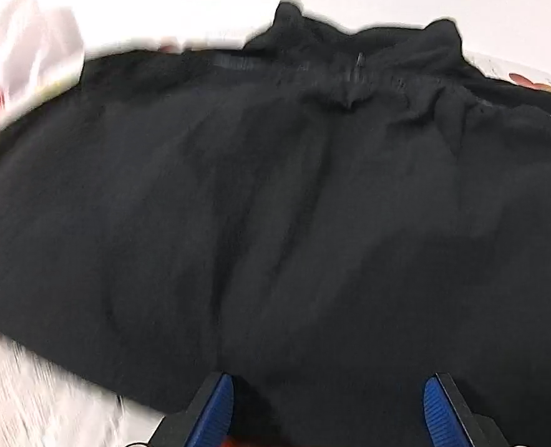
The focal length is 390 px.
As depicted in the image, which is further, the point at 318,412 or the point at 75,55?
the point at 75,55

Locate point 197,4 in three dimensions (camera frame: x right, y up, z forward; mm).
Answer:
(-136, 357, 546)

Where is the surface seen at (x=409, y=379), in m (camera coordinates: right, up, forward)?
(0.047, -0.055, 0.123)

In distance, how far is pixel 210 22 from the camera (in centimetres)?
56.4

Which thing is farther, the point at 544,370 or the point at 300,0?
the point at 300,0

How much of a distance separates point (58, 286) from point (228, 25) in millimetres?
534

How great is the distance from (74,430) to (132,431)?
2.5 centimetres

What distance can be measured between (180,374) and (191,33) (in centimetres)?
55.4

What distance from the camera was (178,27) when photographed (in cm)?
58.0

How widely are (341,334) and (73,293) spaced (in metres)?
0.115

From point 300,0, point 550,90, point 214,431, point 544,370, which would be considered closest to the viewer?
point 214,431

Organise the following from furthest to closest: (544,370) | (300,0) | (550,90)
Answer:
(300,0) > (550,90) > (544,370)

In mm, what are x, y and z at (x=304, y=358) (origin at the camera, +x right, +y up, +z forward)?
(10, -47, 129)

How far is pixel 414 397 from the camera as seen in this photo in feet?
0.396

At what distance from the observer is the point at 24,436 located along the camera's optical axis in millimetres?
112

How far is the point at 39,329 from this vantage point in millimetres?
140

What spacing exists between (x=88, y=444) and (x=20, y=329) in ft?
0.202

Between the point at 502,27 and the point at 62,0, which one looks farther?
the point at 62,0

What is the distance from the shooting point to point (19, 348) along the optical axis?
137 mm

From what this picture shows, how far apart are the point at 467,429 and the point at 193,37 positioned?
0.588 meters

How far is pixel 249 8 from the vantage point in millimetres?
538

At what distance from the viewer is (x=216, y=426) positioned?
0.313 ft

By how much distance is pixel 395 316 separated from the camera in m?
0.136
